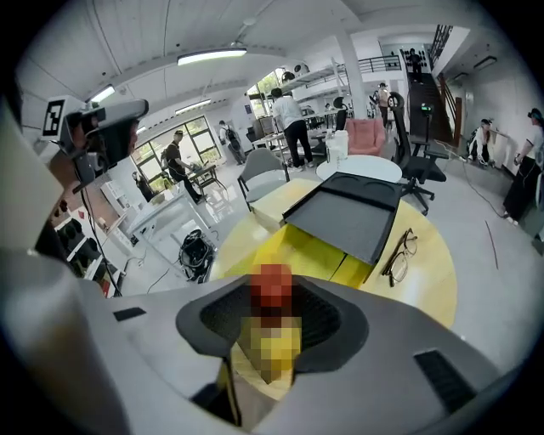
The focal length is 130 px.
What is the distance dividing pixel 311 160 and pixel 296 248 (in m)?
2.610

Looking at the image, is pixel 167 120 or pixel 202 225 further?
pixel 167 120

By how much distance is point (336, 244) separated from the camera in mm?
208

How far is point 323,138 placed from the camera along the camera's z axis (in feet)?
6.146

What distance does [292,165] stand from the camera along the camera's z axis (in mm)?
2856

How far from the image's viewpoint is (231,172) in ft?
14.106

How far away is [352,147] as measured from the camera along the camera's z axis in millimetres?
1743

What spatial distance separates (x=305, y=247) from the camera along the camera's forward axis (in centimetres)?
30.0

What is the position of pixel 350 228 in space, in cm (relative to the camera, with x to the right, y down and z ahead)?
(14.6, 2.6, 22.2)

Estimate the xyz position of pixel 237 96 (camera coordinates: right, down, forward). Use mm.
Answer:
(-1658, -5456, 4610)

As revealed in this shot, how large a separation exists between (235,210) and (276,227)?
199.9 centimetres

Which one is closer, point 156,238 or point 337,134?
point 337,134

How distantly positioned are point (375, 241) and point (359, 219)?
0.060 meters

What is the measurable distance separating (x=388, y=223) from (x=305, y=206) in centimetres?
18.2

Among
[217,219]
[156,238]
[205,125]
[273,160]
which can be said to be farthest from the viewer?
[205,125]

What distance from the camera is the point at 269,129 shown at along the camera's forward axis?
8.874ft

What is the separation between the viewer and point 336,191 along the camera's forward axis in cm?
30.9
